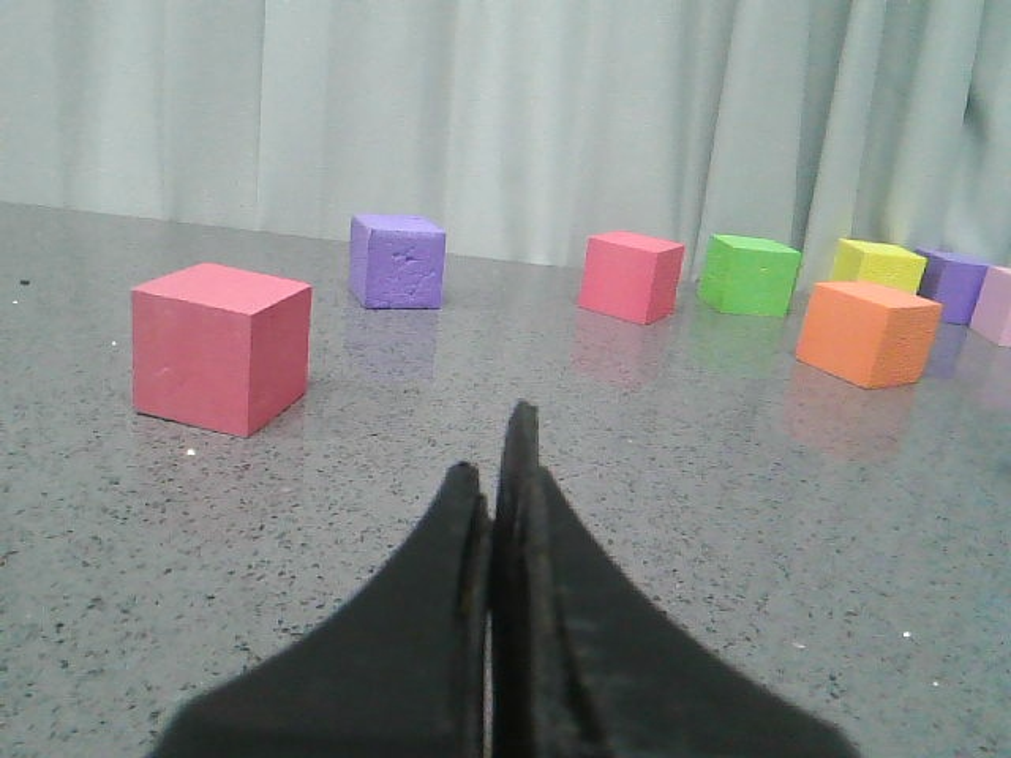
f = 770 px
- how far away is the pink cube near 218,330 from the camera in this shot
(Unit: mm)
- Roughly 346 millimeters from the viewpoint.
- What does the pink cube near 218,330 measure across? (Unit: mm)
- I'd say 80 millimeters.
